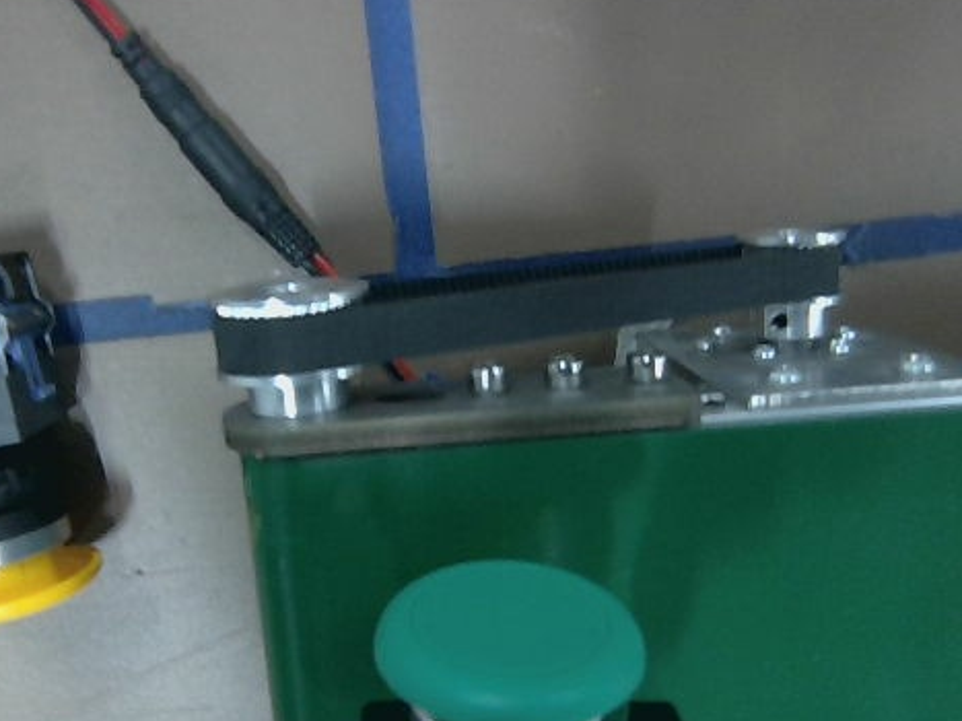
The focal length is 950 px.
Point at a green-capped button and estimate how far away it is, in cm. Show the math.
Pixel: (493, 645)
Edge pixels: (375, 647), (643, 647)
Size in pixels = 643 − 375 = 268 px
Real size ≈ 3.9 cm
Distance = focal length × real size / size in pixels = 950 × 3.9 / 268 = 13.8 cm
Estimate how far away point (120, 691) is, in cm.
25.2
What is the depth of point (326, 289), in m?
0.16
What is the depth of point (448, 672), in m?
0.13
